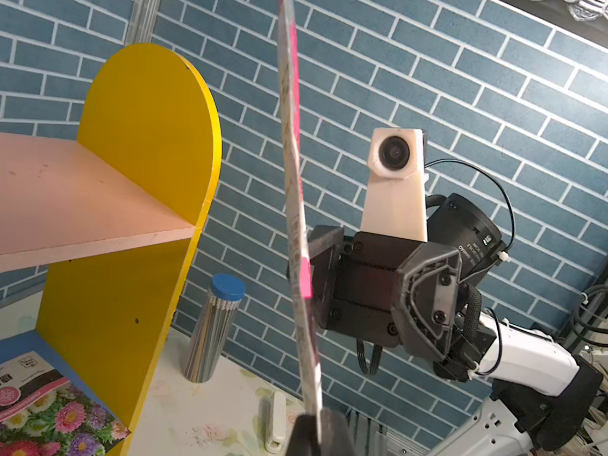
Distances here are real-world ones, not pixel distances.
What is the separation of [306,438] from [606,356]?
807 millimetres

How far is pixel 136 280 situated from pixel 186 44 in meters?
0.52

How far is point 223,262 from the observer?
84.0 cm

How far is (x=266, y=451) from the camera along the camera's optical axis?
67.0cm

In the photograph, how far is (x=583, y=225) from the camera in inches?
25.88

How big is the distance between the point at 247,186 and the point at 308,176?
0.450 feet

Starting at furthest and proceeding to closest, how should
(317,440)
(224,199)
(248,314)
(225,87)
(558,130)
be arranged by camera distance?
(248,314) > (224,199) > (225,87) > (558,130) > (317,440)

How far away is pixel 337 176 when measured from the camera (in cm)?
73.6

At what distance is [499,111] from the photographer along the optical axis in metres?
0.64

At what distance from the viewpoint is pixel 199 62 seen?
744mm

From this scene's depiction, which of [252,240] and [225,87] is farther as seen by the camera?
[252,240]

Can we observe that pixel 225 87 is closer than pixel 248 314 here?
Yes

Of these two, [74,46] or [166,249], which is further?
[74,46]

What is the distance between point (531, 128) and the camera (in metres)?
0.64

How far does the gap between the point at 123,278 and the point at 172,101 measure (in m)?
0.20

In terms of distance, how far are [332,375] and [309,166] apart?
0.45 m

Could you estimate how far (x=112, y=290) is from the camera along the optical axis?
436mm

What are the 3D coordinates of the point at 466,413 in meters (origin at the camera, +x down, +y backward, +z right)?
(0.380, -0.794, 0.358)

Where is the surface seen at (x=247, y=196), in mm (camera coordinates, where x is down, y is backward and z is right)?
(-64, -790, -122)

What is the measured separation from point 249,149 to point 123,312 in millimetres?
423

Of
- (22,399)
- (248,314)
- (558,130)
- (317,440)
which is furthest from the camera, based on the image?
(248,314)

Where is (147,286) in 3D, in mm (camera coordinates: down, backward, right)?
(60, -411, -173)

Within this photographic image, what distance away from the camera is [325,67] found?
69.0cm
